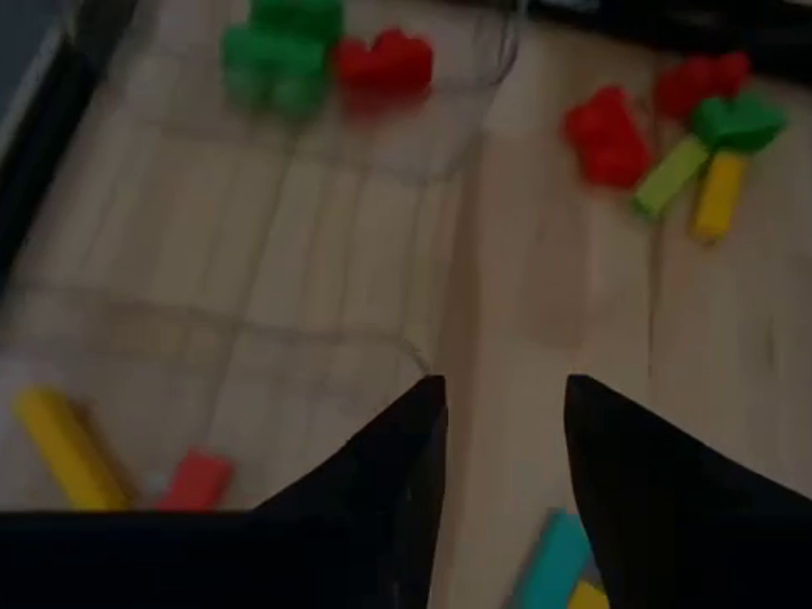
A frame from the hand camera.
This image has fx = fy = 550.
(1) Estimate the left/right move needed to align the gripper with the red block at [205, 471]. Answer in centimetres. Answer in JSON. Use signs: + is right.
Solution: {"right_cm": -14.3}
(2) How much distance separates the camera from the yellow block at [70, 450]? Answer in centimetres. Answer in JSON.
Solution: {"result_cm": 26.6}
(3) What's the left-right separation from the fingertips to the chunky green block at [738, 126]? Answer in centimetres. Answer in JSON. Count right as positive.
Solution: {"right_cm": 18.7}
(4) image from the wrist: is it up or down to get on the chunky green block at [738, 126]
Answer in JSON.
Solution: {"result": "up"}
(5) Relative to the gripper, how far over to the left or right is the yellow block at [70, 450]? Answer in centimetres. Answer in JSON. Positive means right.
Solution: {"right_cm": -20.3}
